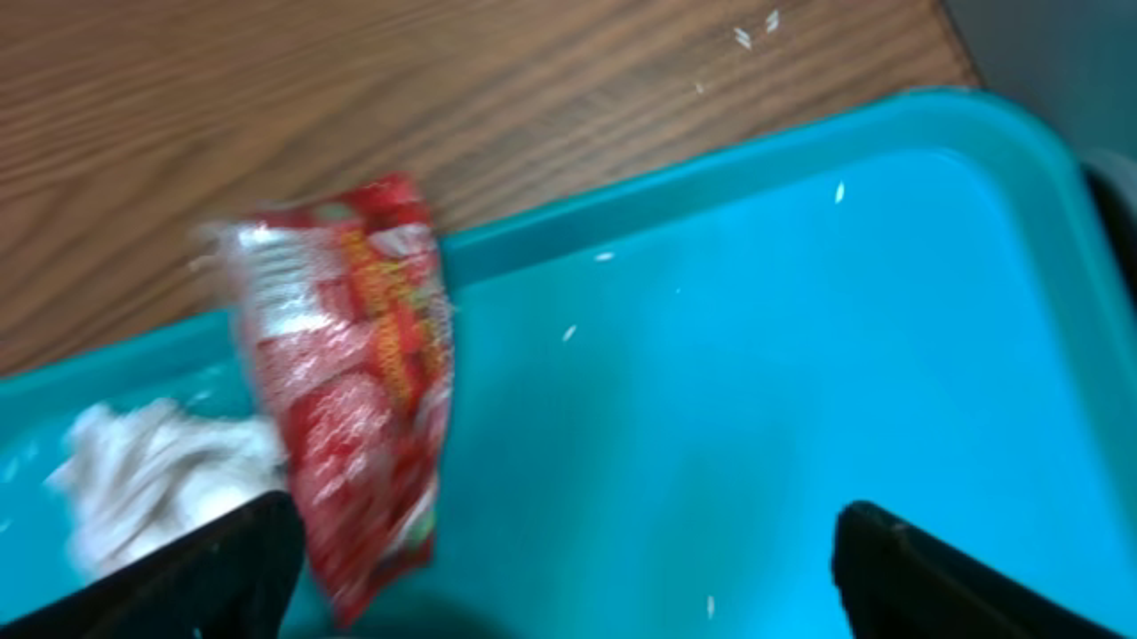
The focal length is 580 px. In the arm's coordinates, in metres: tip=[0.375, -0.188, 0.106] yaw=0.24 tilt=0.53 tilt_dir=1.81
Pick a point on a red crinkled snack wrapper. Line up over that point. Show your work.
Red crinkled snack wrapper: at (329, 260)
Spot straight below the gripper: (566, 436)
Offset right in the image ≈ -0.070 m
Offset up in the image ≈ 0.057 m
Image right, in the arm's axes = (cos(yaw), sin(yaw)) = (cos(0.24), sin(0.24)) = (0.971, 0.238)
Image up, in the arm's axes = (-sin(yaw), cos(yaw)) = (-0.238, 0.971)
Move = offset right · image right + offset up · image up = -0.070 · (0.971, 0.238) + 0.057 · (-0.238, 0.971) = (-0.082, 0.039) m
Goal = tip + move = (0.375, -0.188) + (-0.082, 0.039) = (0.293, -0.149) m
Distance to move = √((-0.082)² + 0.039²) = 0.091 m
Lined up before the move (within 0.02 m)? 0.091 ≥ 0.02, so no
